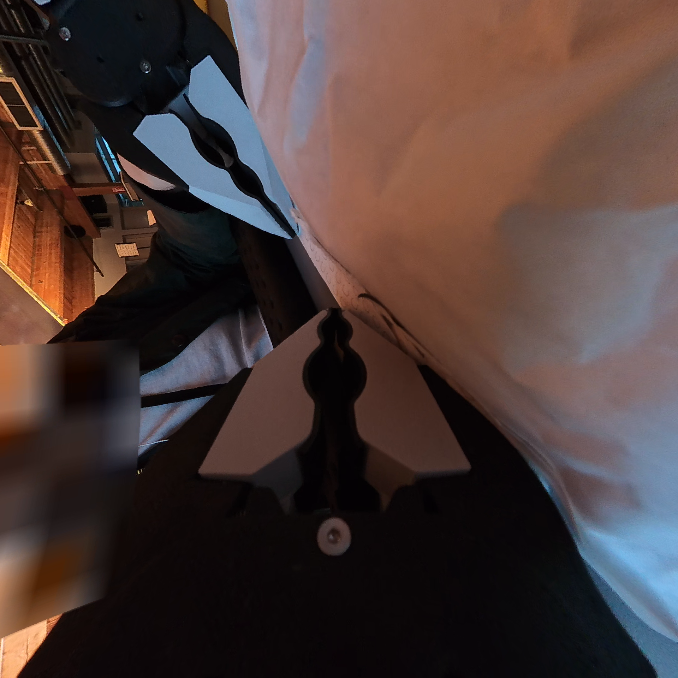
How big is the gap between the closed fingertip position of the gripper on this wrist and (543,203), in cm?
10.7

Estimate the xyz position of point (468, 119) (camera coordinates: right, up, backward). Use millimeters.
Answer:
(29, 49, -64)

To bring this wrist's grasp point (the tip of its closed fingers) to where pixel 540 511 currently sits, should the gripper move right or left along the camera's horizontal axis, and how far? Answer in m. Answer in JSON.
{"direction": "right", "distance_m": 0.042}

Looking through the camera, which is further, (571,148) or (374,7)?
(374,7)

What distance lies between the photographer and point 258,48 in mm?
113

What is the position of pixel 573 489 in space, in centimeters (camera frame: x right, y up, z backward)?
(5.1, -3.3, -6.2)

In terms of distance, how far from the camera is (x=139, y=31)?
0.495 ft

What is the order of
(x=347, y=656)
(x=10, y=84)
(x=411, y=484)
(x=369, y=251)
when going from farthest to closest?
(x=10, y=84)
(x=369, y=251)
(x=411, y=484)
(x=347, y=656)

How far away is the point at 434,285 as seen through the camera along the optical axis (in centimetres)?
8.5

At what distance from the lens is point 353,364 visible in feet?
0.335

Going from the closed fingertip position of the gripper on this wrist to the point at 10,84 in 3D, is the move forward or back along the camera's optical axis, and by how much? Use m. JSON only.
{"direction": "forward", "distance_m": 3.694}

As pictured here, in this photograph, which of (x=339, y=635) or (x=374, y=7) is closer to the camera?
(x=339, y=635)

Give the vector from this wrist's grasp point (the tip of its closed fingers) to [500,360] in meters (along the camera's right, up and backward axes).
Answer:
(0.042, -0.019, 0.082)

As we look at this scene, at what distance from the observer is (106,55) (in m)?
0.152

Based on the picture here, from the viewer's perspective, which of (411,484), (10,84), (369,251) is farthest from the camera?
(10,84)

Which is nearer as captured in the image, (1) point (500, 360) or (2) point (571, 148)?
(2) point (571, 148)

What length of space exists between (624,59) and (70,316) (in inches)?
245.10

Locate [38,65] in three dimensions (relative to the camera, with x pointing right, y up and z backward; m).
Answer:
(-4.508, 4.105, -4.264)

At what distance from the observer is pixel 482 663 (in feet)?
0.124

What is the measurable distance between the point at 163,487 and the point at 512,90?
108 mm

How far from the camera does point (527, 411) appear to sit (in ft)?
0.220

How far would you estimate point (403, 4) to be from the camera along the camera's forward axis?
70mm

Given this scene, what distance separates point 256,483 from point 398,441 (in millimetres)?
35

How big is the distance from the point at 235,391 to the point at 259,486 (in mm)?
33

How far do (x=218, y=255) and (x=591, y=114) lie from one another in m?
0.398

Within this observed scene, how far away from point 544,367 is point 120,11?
25.4cm

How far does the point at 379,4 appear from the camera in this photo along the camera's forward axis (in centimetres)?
7.4
